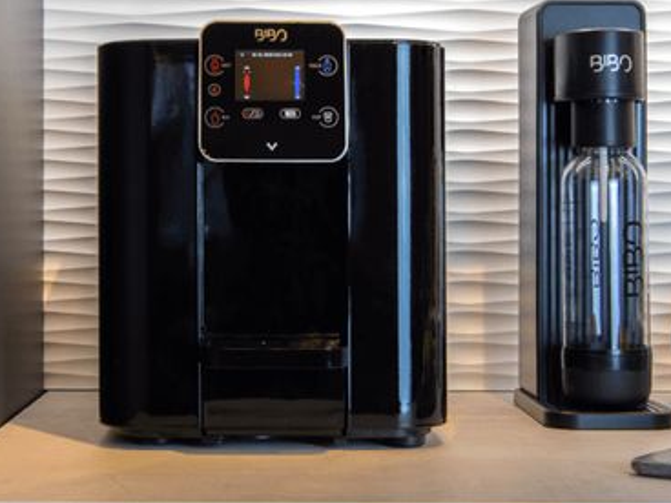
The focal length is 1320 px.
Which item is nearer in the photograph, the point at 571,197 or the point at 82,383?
the point at 571,197

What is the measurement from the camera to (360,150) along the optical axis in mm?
1188

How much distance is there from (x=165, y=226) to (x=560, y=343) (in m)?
0.44

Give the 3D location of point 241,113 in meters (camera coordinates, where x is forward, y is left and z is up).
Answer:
(1.16, 0.08, 0.12)

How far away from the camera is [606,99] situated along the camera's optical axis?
50.4 inches

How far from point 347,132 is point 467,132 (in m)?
0.45

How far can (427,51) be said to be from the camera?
120 cm

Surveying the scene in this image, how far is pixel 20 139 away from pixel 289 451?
1.61 feet

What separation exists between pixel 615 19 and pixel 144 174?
1.81ft

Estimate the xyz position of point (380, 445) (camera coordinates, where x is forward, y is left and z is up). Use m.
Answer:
(1.23, -0.04, -0.18)

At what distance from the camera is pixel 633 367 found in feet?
4.30

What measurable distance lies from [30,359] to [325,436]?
1.53 feet

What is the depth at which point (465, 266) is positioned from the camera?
160cm

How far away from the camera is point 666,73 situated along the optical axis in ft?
5.18

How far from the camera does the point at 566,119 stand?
4.49 feet

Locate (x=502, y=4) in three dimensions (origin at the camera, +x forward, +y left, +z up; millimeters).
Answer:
(1580, -202, 299)

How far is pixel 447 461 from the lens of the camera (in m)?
1.15

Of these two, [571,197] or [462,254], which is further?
[462,254]

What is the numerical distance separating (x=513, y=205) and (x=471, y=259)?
8 cm

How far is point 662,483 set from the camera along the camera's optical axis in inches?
41.3

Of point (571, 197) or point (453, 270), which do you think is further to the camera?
point (453, 270)
